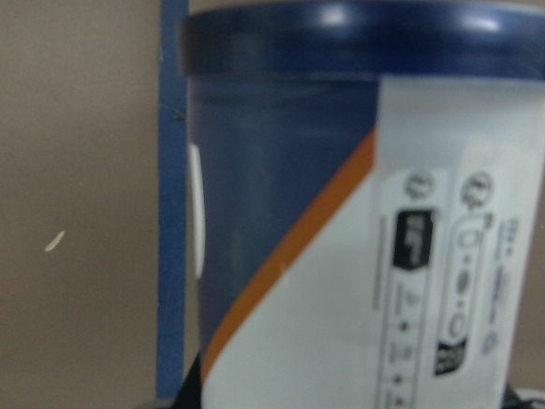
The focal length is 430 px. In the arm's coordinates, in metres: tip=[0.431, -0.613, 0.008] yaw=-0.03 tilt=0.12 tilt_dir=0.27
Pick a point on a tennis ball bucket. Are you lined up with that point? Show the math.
Tennis ball bucket: at (375, 211)
Where the gripper would land: (328, 348)
Error right in the picture ≈ -0.006 m (as if seen from straight overhead; perspective puts the point's pixel right of the landing spot)
Error up in the picture ≈ 0.062 m
Picture right, in the arm's axes = (cos(yaw), sin(yaw)) = (cos(-0.03), sin(-0.03)) = (1.000, -0.030)
Picture up, in the arm's axes = (-sin(yaw), cos(yaw)) = (0.030, 1.000)
Move = error right * picture right + error up * picture up = -0.006 * (1.000, -0.030) + 0.062 * (0.030, 1.000) = (-0.004, 0.062) m
Target = tip + move = (0.431, -0.613) + (-0.004, 0.062) = (0.427, -0.551) m
Length of the move = sqrt((-0.004)^2 + 0.062^2) = 0.062 m
Lined up (within 0.02 m)? 0.062 >= 0.02, so no
